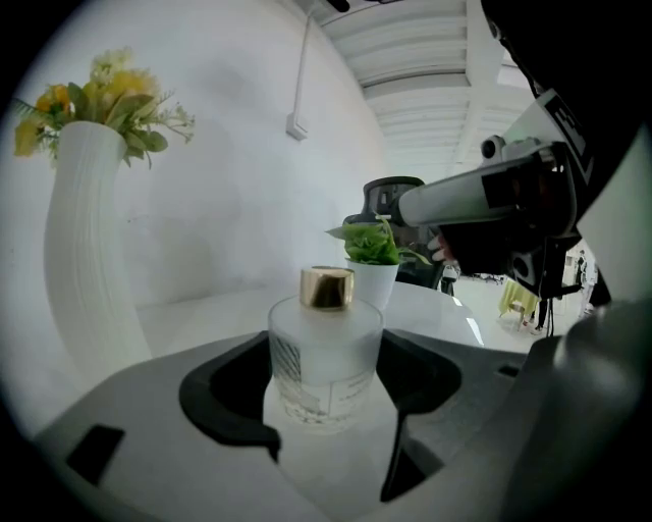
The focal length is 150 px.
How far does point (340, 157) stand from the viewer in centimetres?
87.4

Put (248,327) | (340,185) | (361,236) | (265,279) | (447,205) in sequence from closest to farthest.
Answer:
(447,205), (248,327), (361,236), (265,279), (340,185)

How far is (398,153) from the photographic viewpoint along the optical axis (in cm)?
271.9

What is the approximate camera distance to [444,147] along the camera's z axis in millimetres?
2128

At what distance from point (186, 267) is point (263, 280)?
0.230 m

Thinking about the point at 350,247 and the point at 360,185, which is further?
the point at 360,185

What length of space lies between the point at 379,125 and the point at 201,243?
295.3 centimetres

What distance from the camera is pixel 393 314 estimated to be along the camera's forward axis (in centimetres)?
27.9

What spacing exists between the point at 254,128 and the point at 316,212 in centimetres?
41.7

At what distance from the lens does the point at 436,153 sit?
240.4cm

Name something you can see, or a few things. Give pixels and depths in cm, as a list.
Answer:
- small container [326, 346]: 5.9 cm

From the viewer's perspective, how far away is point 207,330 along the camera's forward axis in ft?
0.629

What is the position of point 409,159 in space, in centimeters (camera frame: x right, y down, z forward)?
(189.3, -226.0, 289.1)

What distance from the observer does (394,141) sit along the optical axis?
2.328 meters

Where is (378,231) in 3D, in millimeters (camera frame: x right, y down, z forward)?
(97, -49, 273)

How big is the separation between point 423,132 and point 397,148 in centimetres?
68.3

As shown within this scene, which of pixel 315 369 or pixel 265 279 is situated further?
pixel 265 279

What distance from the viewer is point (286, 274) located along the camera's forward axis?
559 millimetres
